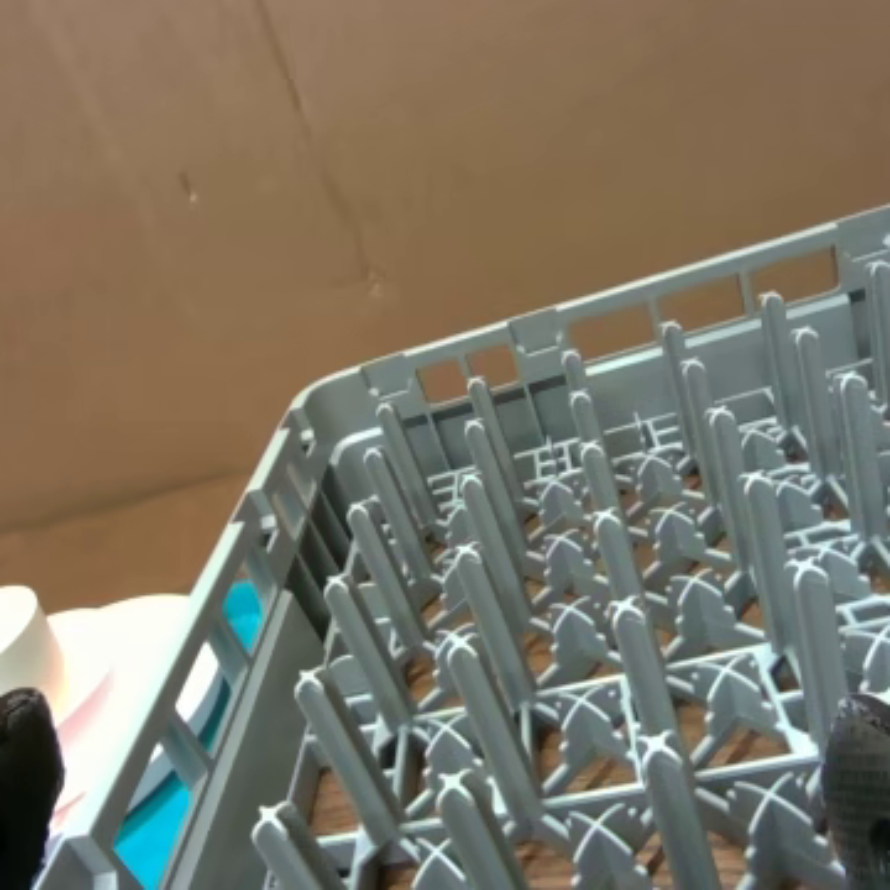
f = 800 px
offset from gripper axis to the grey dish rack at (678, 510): right 10.9cm; down 11.2cm
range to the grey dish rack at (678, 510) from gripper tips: 29.8cm
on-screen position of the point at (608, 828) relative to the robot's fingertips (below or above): below
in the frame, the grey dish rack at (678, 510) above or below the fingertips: above
